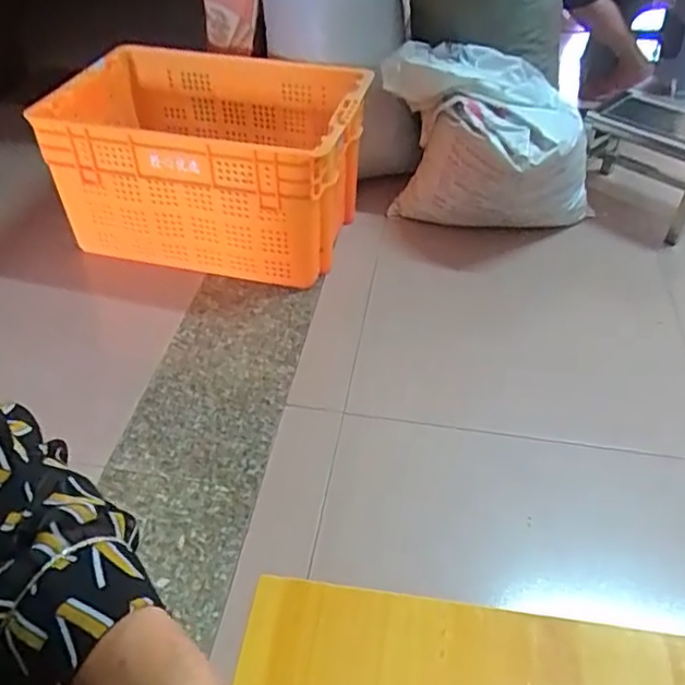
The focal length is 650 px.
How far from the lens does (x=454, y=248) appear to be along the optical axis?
160.0 centimetres

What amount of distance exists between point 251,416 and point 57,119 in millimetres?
657

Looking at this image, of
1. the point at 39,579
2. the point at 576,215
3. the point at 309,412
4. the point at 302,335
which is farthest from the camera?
the point at 576,215

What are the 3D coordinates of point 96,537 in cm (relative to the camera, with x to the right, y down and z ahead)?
(-11.5, 9.1, 30.6)

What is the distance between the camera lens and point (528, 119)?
1.35 meters

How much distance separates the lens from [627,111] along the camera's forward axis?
175.0 cm

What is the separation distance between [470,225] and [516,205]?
145mm

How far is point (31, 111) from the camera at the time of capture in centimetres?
120.2

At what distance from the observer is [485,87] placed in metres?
1.35

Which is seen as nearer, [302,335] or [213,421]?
[213,421]

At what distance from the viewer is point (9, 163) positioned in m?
1.81

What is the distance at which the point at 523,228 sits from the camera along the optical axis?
1.53m

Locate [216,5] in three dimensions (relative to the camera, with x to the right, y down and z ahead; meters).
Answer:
(-0.272, -0.727, 1.415)

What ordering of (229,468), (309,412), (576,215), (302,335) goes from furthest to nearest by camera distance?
(576,215) > (302,335) > (309,412) > (229,468)

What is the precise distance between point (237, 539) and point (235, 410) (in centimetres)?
25.0

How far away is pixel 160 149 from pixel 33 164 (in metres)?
0.84

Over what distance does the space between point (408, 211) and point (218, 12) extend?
1.984ft

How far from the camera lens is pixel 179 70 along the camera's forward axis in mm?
1444

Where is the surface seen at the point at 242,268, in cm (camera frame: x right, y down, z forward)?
(-20.7, -15.3, 135.7)

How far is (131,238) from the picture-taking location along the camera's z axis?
1.38m

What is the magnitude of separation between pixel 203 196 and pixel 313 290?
27.9 centimetres

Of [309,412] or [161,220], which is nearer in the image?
[309,412]

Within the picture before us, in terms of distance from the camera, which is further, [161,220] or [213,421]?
[161,220]
